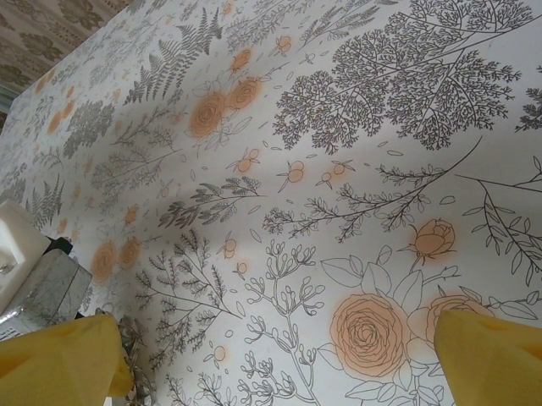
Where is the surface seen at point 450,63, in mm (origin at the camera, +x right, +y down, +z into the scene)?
(98, -77, 181)

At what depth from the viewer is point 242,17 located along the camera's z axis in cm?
31.0

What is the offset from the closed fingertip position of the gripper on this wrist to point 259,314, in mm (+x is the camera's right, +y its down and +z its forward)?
(-10, 32, 108)

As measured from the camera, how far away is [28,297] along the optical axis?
5.46 inches

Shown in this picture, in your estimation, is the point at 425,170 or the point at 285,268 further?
the point at 285,268

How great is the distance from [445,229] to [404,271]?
28 mm

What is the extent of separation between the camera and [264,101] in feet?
0.84

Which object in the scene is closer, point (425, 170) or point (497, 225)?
point (497, 225)

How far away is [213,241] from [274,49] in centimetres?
16.2

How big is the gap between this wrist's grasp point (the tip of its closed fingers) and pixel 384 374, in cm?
9.0

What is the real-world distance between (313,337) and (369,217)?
7.1 cm

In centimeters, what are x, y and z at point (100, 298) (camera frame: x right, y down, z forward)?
(-15.9, 8.8, 30.1)

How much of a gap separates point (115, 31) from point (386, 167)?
1.600 feet

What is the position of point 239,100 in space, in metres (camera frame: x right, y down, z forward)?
(-0.028, -0.085, 0.274)

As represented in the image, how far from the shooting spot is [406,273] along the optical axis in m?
0.16

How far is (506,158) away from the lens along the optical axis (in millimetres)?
152

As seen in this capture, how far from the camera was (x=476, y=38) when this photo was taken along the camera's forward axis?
177mm

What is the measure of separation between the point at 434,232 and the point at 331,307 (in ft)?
0.21

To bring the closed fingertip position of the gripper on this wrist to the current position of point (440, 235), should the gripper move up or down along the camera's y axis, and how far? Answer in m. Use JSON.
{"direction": "up", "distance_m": 0.020}

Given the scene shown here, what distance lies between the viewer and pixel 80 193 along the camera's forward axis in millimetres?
390

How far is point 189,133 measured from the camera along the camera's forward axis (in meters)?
0.30

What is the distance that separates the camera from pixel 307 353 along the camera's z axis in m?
0.18

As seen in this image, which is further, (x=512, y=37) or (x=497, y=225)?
(x=512, y=37)

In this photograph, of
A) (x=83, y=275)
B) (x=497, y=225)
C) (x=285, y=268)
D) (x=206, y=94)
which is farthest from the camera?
(x=206, y=94)

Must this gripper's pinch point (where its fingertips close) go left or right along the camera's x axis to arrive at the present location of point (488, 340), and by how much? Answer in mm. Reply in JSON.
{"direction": "right", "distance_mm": 46}

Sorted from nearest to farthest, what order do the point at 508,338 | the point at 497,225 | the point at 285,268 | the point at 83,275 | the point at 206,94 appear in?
the point at 508,338
the point at 497,225
the point at 83,275
the point at 285,268
the point at 206,94

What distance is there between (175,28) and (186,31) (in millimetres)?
28
